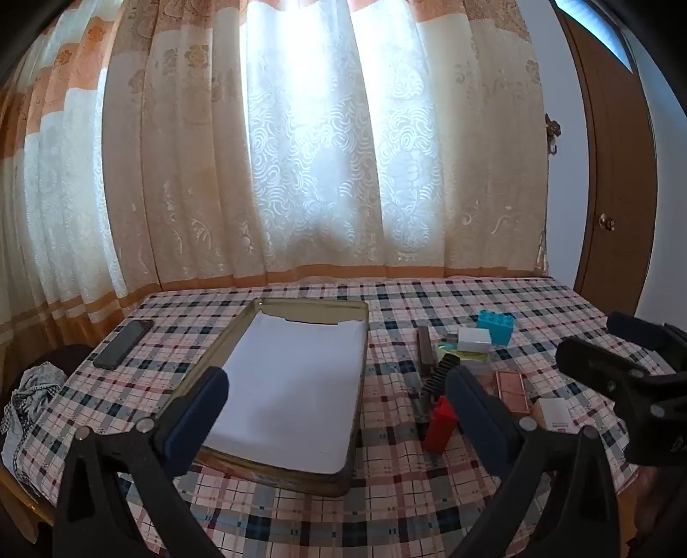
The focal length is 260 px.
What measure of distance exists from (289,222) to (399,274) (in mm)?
282

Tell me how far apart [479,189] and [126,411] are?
0.78 meters

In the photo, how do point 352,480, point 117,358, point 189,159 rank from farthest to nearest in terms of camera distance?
point 189,159 → point 117,358 → point 352,480

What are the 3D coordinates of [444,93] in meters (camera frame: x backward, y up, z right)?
(-0.415, 0.439, 0.238)

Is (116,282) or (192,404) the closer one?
(192,404)

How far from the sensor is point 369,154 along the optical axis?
47.0cm

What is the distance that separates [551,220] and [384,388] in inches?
29.26

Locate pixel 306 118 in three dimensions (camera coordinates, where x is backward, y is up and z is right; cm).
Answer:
(-45.1, 36.1, -6.0)

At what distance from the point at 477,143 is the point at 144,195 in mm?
793

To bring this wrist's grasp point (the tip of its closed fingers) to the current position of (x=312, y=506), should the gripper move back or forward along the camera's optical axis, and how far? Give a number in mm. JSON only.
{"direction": "forward", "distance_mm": 43}

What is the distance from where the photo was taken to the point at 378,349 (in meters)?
0.39

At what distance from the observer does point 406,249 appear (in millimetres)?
583

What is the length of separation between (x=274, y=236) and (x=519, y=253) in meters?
0.63

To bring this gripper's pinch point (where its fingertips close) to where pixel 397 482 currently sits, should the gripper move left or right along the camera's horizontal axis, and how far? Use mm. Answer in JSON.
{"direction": "right", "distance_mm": 57}

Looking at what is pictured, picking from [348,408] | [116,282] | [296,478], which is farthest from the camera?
[116,282]

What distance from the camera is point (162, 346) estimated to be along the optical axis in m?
0.39

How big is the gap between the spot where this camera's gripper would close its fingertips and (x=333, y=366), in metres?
0.22

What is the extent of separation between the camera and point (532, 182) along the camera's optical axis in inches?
18.88

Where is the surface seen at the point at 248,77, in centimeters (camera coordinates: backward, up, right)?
(-38.0, 44.3, -17.8)

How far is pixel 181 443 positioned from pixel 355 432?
0.585ft

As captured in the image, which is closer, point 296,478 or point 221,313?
point 296,478

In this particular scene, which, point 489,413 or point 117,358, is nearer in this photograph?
point 489,413

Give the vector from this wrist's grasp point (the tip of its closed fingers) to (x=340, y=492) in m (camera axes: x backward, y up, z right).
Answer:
(-0.047, -0.135, 0.004)

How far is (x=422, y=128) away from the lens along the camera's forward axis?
440mm

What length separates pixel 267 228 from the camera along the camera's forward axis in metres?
0.55

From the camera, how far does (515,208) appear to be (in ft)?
1.69

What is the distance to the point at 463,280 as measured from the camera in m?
0.59
